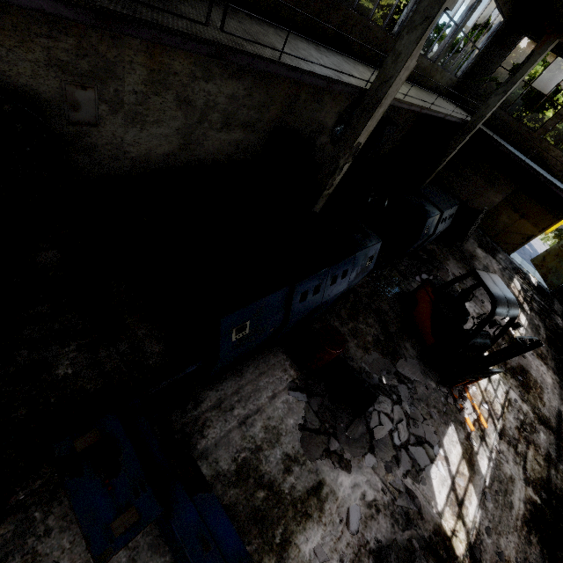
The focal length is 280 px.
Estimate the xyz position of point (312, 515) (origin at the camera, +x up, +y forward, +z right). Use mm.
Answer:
(-3764, 4520, 501)

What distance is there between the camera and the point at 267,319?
16.0 feet

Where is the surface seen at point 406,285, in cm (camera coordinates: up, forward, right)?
(-14, 993, 442)

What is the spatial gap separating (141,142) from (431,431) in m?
9.74

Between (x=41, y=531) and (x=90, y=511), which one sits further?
(x=41, y=531)

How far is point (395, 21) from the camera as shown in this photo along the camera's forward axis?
15492 mm

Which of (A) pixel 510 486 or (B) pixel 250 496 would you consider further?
(A) pixel 510 486

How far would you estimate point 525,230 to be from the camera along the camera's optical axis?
15945 mm

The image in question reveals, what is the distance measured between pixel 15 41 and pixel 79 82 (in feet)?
3.09

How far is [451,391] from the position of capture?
7574 mm

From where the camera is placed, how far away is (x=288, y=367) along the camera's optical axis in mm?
5969

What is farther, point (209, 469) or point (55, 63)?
point (55, 63)

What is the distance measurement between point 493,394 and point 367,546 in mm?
6180

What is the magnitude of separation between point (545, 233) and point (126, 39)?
3372 cm

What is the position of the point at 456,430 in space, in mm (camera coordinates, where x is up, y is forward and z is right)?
(-3642, 6875, 4286)

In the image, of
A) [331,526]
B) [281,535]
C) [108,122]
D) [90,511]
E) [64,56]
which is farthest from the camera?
[108,122]

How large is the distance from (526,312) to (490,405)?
297 inches

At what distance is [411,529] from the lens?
5.04m

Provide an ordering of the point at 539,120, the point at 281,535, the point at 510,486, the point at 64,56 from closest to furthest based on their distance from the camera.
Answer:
the point at 281,535 < the point at 64,56 < the point at 510,486 < the point at 539,120

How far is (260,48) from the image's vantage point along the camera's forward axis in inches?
181

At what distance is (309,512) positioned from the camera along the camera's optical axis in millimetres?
4527

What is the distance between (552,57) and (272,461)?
29.0 m

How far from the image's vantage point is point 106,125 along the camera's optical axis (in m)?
6.09
